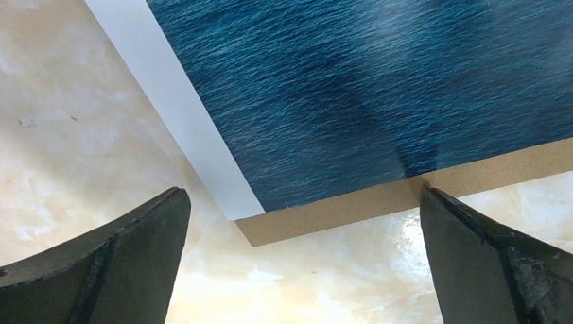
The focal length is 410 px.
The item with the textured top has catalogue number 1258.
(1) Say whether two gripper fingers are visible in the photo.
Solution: Yes, two are visible
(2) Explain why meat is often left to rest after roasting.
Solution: Resting lets the meat hold on to more of its juices when it is cut.
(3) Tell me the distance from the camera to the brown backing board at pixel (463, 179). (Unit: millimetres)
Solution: 145 mm or so.
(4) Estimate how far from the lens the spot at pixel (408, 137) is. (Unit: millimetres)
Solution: Approximately 136 mm.
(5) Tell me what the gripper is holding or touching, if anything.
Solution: Nothing that can be clearly seen
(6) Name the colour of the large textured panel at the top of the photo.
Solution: The large textured panel is dark blue.
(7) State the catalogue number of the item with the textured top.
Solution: Its catalogue number is 1258.
